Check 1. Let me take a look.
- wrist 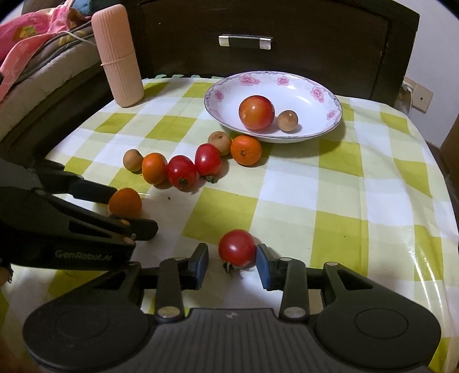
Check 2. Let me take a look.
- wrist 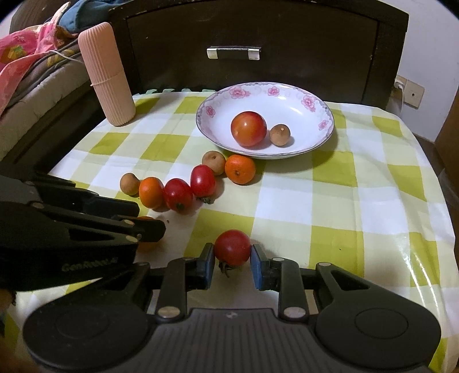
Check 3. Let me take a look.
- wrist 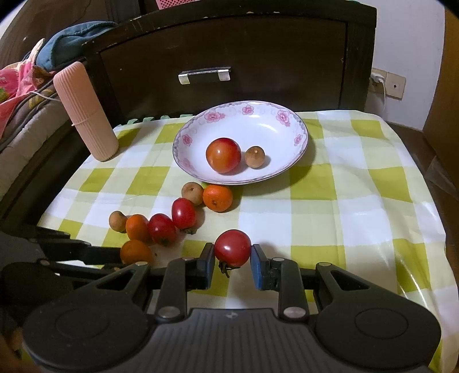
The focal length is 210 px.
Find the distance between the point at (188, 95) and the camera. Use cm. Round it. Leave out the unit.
37

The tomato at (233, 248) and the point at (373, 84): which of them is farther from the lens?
point at (373, 84)

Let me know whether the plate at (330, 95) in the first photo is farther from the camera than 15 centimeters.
Yes

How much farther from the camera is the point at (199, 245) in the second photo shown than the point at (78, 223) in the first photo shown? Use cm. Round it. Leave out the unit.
11

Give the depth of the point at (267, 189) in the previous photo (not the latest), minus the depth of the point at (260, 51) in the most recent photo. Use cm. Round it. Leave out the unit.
-4

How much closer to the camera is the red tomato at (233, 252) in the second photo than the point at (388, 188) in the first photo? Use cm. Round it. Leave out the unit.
6

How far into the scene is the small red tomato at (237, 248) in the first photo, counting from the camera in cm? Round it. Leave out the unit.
14

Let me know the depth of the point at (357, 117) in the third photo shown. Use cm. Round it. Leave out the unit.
30

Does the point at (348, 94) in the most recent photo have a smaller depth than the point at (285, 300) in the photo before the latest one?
No

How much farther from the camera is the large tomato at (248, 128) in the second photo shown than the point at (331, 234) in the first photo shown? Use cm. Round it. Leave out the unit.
6

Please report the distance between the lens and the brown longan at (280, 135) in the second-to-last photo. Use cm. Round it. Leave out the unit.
24

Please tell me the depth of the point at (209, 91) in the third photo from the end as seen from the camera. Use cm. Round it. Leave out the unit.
27

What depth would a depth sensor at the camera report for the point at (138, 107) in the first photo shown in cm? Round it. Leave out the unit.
32

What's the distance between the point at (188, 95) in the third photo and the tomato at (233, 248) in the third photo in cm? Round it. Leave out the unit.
33

